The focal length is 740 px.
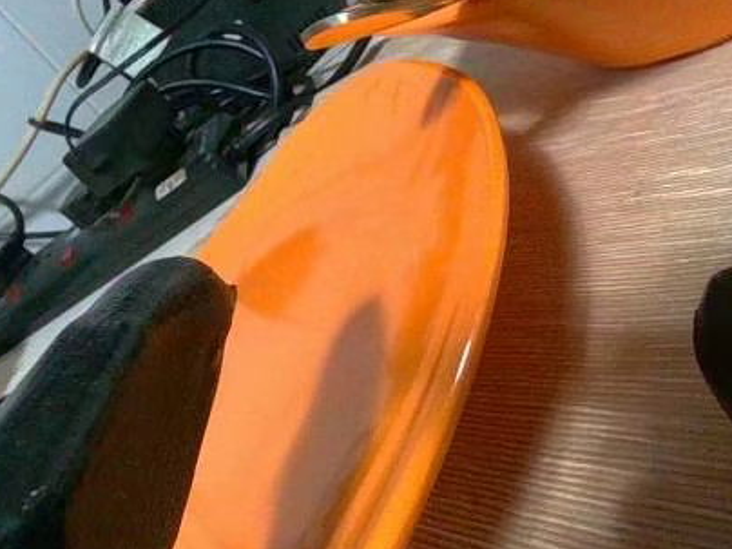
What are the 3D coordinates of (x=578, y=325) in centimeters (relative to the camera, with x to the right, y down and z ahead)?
(3.9, 0.9, 13.0)

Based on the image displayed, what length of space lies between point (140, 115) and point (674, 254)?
1.155 ft

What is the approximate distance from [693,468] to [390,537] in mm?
42

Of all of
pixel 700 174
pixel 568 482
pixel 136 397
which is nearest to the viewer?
pixel 136 397

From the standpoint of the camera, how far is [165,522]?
8.3cm

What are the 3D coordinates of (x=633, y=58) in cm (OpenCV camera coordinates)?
(6.5, -5.2, 16.9)

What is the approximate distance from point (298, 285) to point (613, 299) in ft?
0.343

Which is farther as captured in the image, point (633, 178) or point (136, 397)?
point (633, 178)

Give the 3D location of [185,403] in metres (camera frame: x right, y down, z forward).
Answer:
(-0.021, 0.015, 0.087)

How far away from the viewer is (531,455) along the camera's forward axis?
0.117 meters

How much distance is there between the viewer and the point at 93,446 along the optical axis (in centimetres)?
6.4

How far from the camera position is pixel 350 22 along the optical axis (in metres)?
0.126

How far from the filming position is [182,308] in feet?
0.279

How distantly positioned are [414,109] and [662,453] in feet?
0.371

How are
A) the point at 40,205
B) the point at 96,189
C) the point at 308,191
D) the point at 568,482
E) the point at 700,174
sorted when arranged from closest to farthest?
the point at 568,482, the point at 700,174, the point at 308,191, the point at 96,189, the point at 40,205

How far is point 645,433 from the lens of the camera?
106 mm

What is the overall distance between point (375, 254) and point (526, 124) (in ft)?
0.199

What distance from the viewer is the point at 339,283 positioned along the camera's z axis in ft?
0.629

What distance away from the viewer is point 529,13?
14.3 cm

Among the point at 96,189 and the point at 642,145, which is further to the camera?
the point at 96,189

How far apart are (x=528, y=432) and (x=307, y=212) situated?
12.4 centimetres

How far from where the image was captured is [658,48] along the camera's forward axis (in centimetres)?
16.4

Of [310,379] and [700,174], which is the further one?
[310,379]
